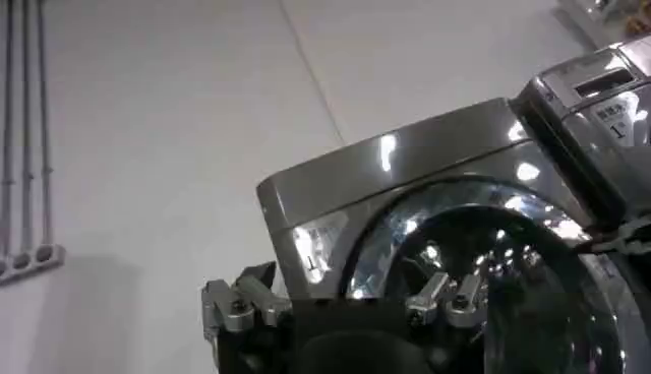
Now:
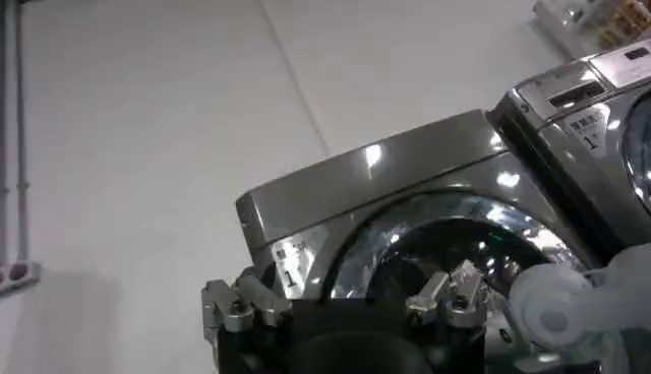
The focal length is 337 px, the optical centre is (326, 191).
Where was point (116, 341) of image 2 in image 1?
[136, 324]
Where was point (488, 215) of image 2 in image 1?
[508, 204]
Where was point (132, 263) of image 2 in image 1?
[151, 249]
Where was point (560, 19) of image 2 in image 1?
[585, 7]
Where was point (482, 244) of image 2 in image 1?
[501, 233]
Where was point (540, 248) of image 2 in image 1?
[561, 239]
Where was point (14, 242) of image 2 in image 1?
[39, 226]
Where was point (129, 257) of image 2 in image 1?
[148, 243]
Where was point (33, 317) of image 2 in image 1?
[57, 298]
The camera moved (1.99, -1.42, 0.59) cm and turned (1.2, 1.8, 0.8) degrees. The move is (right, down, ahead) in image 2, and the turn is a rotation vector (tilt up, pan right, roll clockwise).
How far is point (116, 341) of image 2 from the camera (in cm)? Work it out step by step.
Match in image 1: (136, 324)
Lens distortion: small
With the camera's turn undone = (136, 324) rotated by (-1.2, -1.8, -0.8) degrees = (122, 338)
Disparity in x = 122 - 116 = 6 px, too small to triangulate
Estimated depth ≈ 127.3 cm
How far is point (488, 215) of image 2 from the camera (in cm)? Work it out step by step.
Match in image 1: (508, 204)
Lens distortion: small
With the camera's turn undone = (508, 204) rotated by (-1.2, -1.8, -0.8) degrees = (495, 208)
Disparity in x = 495 - 488 = 7 px, too small to triangulate
Estimated depth ≈ 69.2 cm
